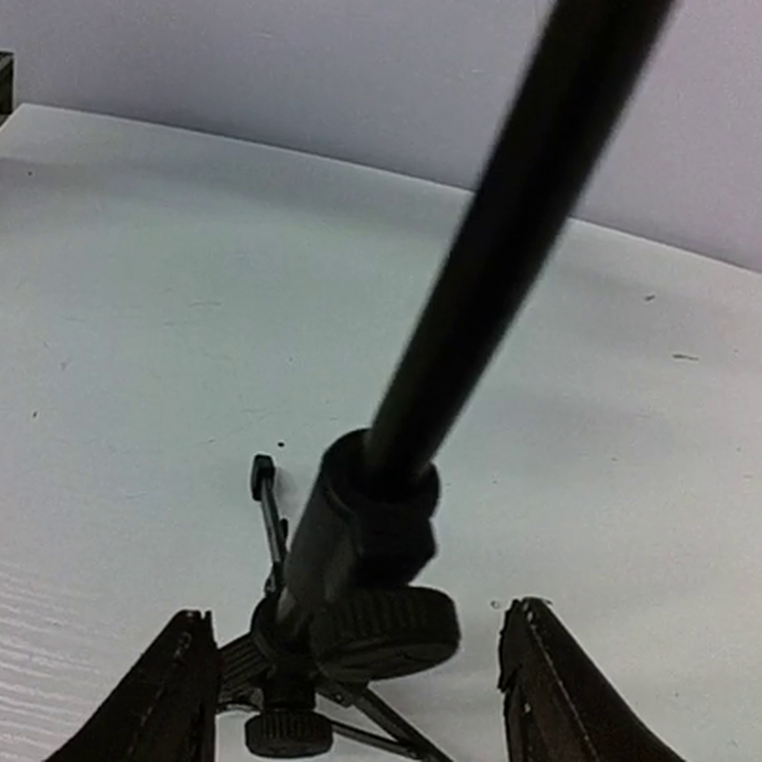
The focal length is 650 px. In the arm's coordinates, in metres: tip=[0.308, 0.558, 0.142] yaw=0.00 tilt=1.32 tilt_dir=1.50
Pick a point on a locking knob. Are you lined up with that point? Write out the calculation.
Locking knob: pixel (384, 627)
Spot straight below the gripper: (357, 641)
Error right in the picture ≈ 0.001 m
Error up in the picture ≈ -0.001 m
Picture right, in the arm's axes = (cos(yaw), sin(yaw)) = (cos(0.00), sin(0.00)) = (1.000, 0.000)
Picture up, in the arm's axes = (-sin(yaw), cos(yaw)) = (0.000, 1.000)
Move = error right × picture right + error up × picture up = 0.001 × (1.000, 0.000) + (-0.001) × (0.000, 1.000) = (0.001, -0.001) m
Target = tip + move = (0.308, 0.558) + (0.001, -0.001) = (0.309, 0.557) m
Length of the move = √(0.001² + (-0.001)²) = 0.001 m
Lined up (within 0.02 m)? 0.001 < 0.02, so yes
